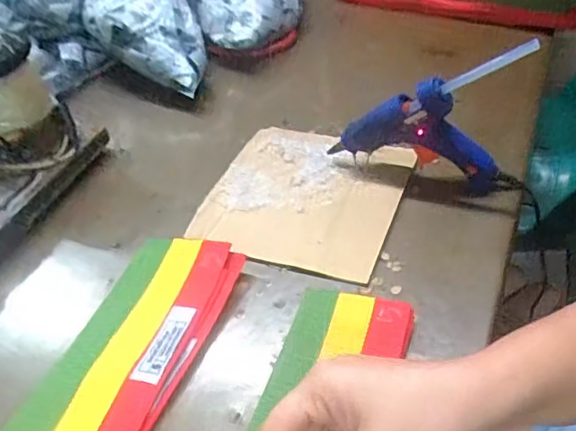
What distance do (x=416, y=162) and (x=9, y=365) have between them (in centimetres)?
34.7

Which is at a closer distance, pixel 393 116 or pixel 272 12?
pixel 393 116

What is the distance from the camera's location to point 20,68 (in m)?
0.499

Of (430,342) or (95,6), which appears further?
(95,6)

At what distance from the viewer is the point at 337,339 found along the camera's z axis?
0.388 meters

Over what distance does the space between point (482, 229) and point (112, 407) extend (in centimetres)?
29.8

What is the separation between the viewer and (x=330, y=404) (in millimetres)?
254

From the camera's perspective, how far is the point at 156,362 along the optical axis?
0.387 metres

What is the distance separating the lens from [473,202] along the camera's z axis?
46.7 cm

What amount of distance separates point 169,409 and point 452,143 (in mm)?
288

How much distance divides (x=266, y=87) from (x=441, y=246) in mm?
347

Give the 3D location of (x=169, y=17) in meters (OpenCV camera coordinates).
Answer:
(-0.113, -0.201, 0.622)

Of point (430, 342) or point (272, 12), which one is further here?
point (272, 12)

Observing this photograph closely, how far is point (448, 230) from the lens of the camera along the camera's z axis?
437mm

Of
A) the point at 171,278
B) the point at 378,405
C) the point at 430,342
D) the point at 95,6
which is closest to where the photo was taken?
the point at 378,405

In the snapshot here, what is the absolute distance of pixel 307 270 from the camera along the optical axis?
433 mm

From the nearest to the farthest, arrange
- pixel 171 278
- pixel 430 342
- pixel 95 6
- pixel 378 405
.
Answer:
1. pixel 378 405
2. pixel 430 342
3. pixel 171 278
4. pixel 95 6

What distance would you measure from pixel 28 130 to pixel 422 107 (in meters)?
0.331

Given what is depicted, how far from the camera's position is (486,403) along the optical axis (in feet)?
0.814

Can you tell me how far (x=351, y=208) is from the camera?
1.560ft

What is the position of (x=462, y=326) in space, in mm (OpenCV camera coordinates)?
(130, 82, 388)

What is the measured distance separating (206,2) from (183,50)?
8.5 centimetres

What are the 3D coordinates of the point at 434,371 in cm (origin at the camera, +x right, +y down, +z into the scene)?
(7.2, 7.6, 25.5)
